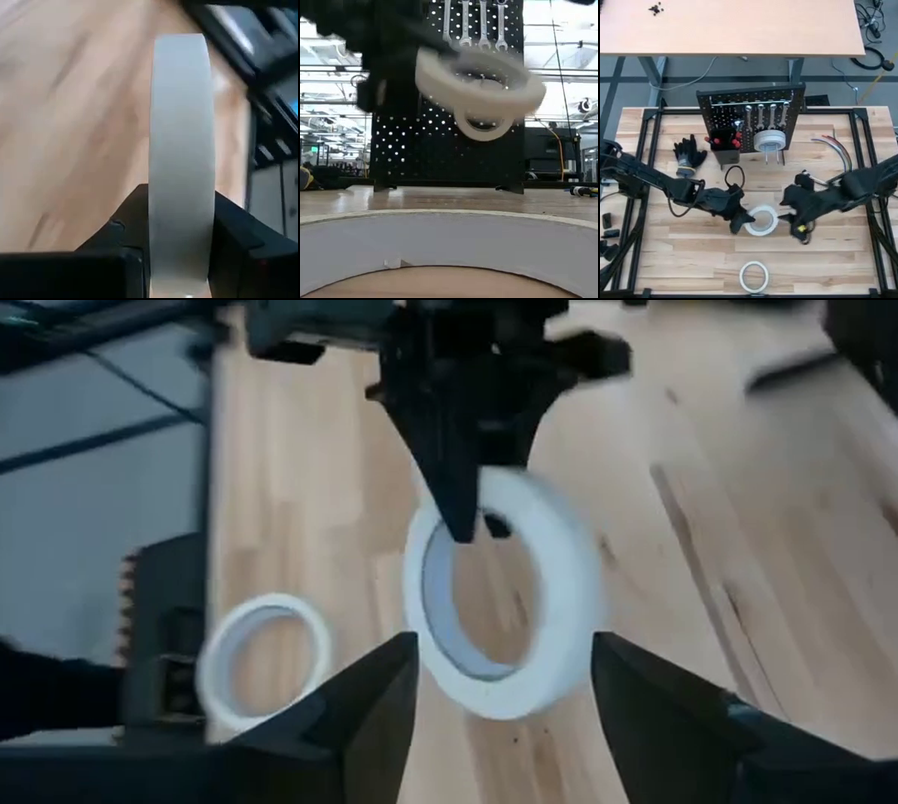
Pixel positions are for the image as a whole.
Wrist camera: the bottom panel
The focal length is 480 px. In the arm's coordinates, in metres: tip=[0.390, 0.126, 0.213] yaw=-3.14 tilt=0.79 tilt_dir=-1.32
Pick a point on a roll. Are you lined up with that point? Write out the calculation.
Roll: at (502, 598)
Spot straight below the gripper: (543, 701)
Gap right in the picture ≈ -0.034 m
Gap up in the picture ≈ 0.089 m
Picture right, in the arm's axes = (cos(yaw), sin(yaw)) = (cos(-3.14), sin(-3.14)) = (-1.000, -0.002)
Picture up, in the arm's axes = (-sin(yaw), cos(yaw)) = (0.002, -1.000)
Move = gap right × picture right + gap up × picture up = -0.034 × (-1.000, -0.002) + 0.089 × (0.002, -1.000) = (0.034, -0.089) m
Target = tip + move = (0.390, 0.126) + (0.034, -0.089) = (0.424, 0.037) m
Distance to move = √(0.034² + (-0.089)²) = 0.095 m
Lined up (within 0.02 m)? 0.095 ≥ 0.02, so no
